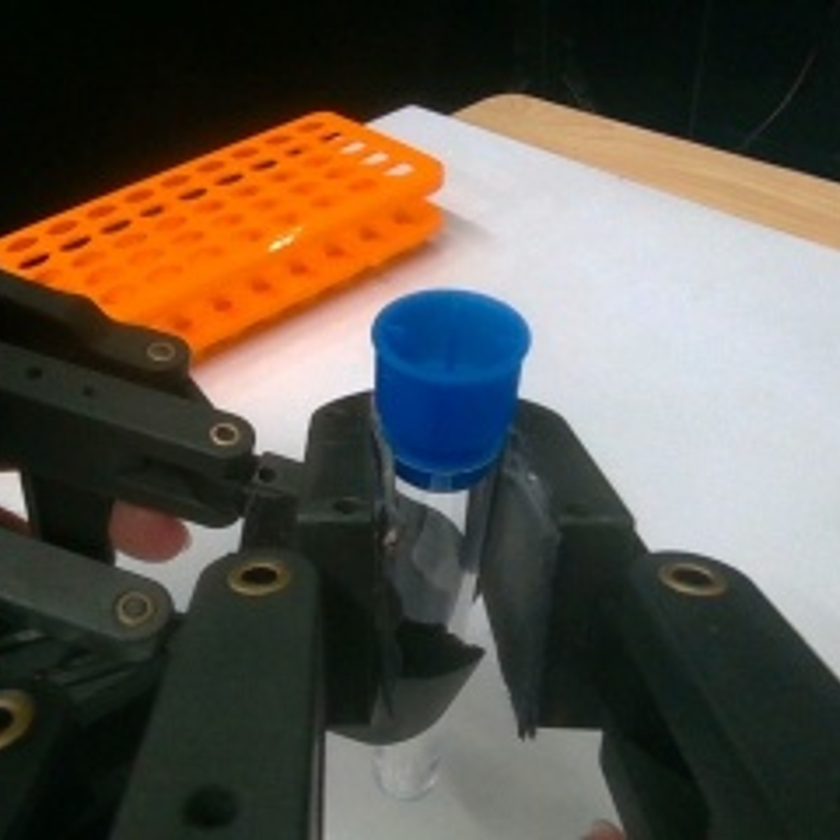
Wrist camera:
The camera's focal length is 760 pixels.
I'd like to know the width of the blue cap at (453,341). Tell me briefly.
Answer: 0.012m wide.
For the blue cap at (453,341) and the orange rack, whose distance to the camera is larger? Answer in a sentence.
Answer: I think the orange rack.
How long is the blue cap at (453,341), as best you can tell? Tell me briefly.
Answer: About 0.018m, I think.
